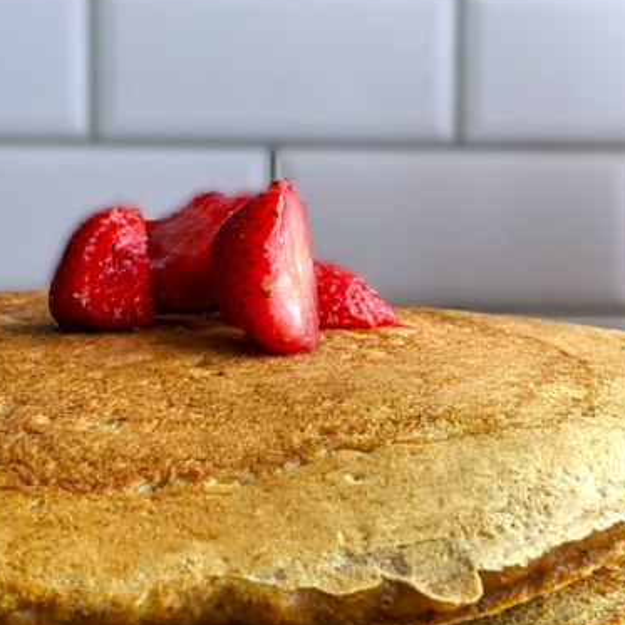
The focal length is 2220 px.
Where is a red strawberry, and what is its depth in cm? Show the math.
Pixel: (268, 270)
Edge pixels: (260, 195), (277, 351)
Span in the image = sqrt((277 - 260)^2 + (351 - 195)^2) = 157 px
Physical span: about 3.4 cm
Distance = focal length * physical span / span in the image = 2220 * 3.4 / 157 = 48.1 cm
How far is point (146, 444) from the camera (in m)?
0.441
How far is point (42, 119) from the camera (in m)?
0.780
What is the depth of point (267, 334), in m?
0.482
